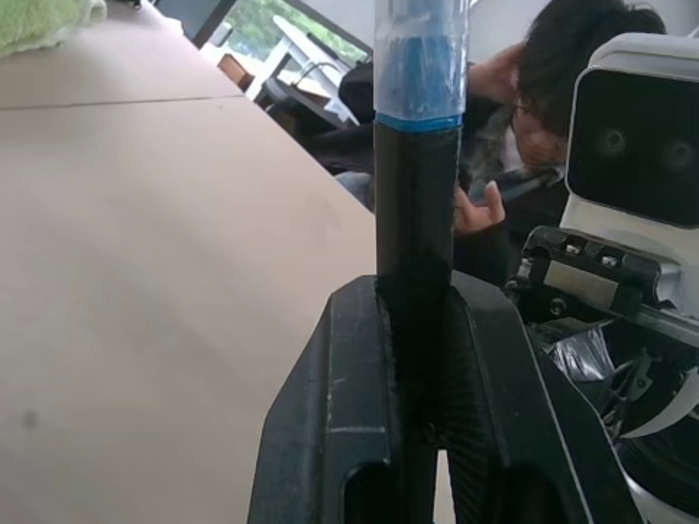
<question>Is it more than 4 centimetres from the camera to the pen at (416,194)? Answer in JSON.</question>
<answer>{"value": true}</answer>
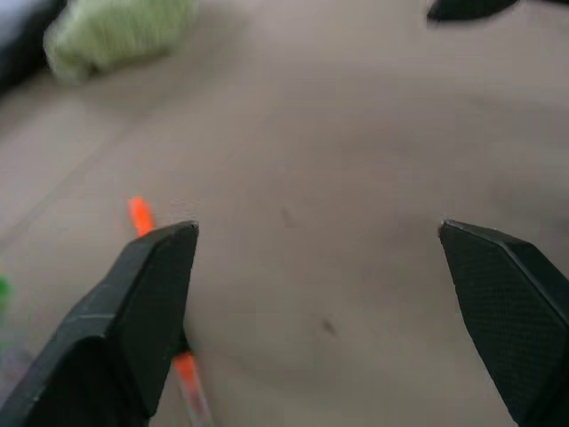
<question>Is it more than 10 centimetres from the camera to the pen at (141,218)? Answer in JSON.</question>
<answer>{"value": true}</answer>
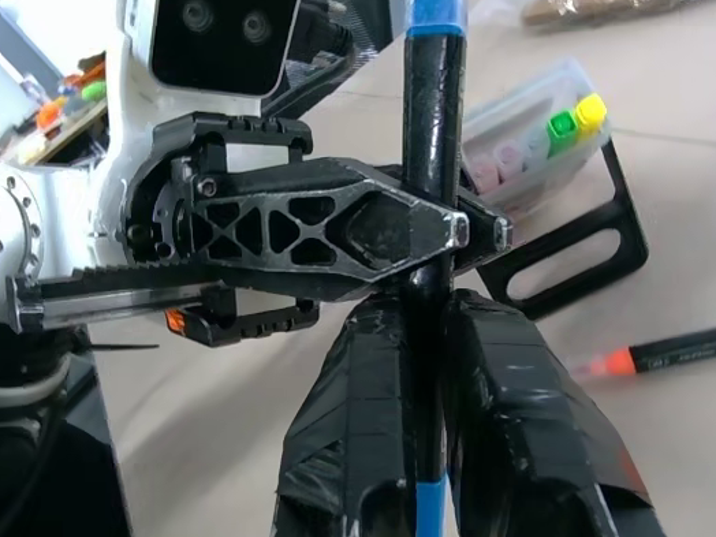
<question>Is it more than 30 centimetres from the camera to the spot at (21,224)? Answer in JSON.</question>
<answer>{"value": false}</answer>
